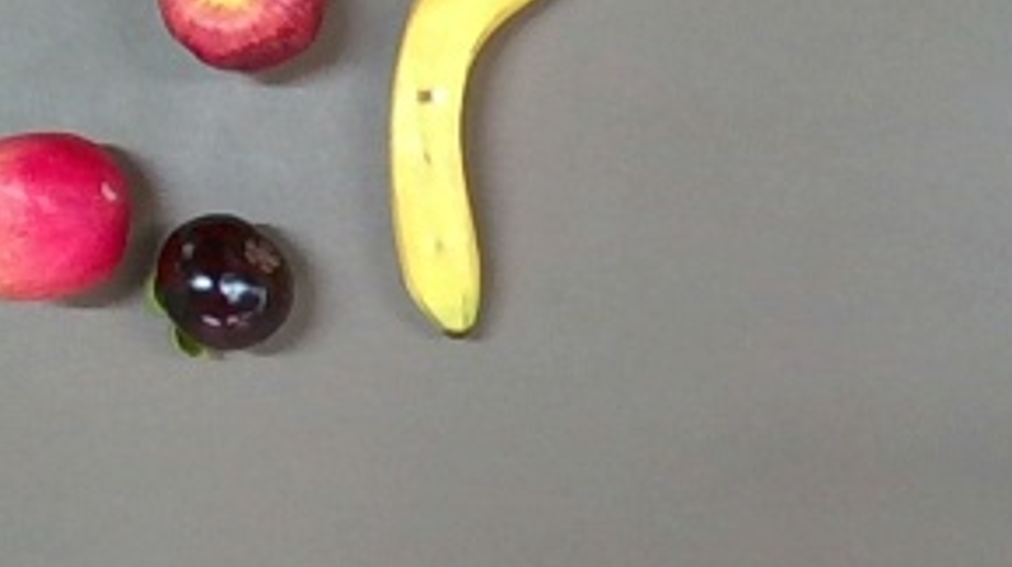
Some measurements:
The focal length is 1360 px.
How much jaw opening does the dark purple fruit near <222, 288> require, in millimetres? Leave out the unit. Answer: 60
